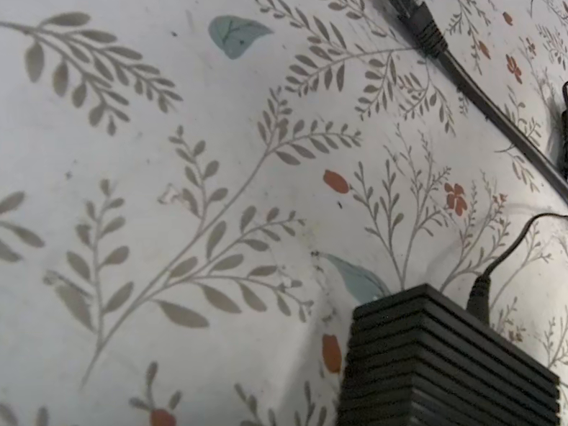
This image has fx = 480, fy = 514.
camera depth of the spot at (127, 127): 4.7 inches.
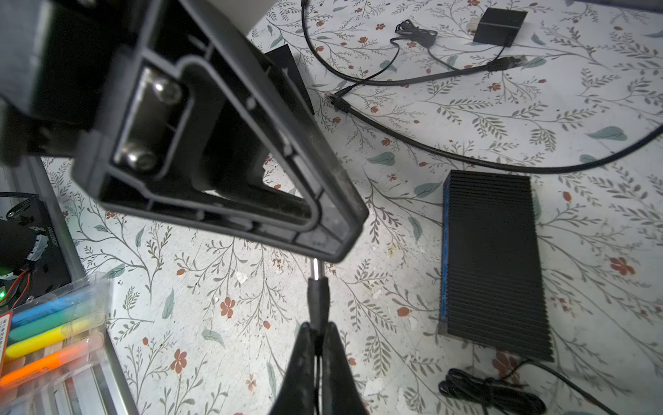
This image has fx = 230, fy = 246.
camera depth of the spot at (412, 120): 11.8 inches.
